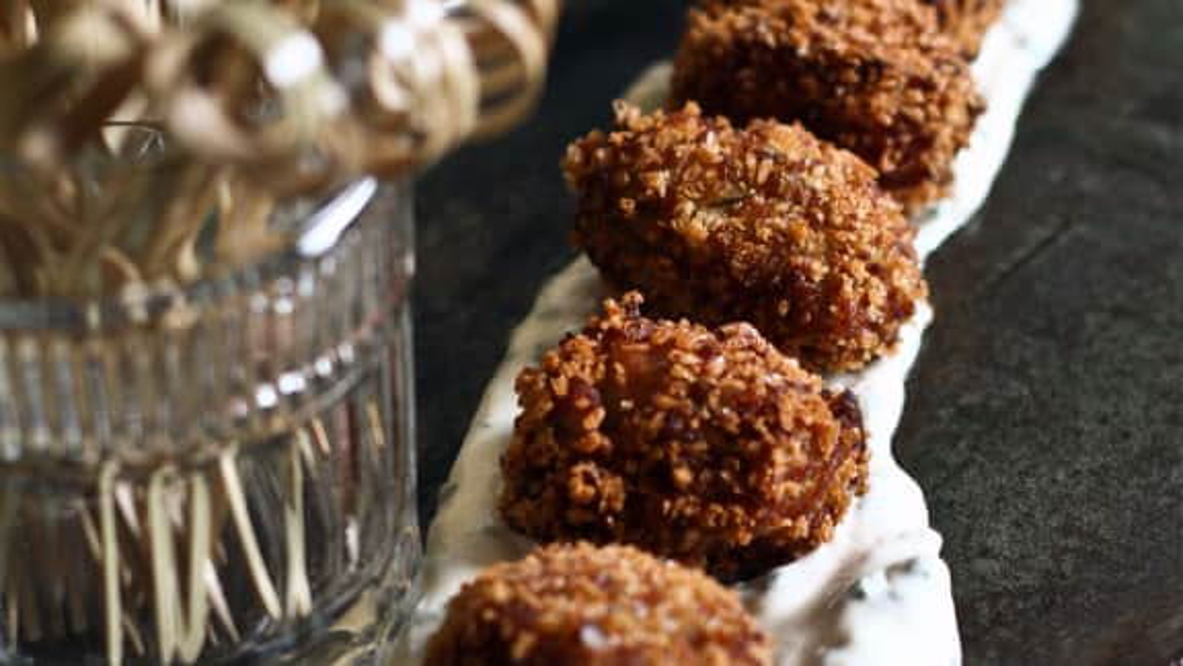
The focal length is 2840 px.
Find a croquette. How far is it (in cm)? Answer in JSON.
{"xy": [682, 445], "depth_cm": 37.5}
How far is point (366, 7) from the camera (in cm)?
32.5
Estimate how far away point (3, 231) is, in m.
0.343
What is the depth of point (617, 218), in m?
0.424
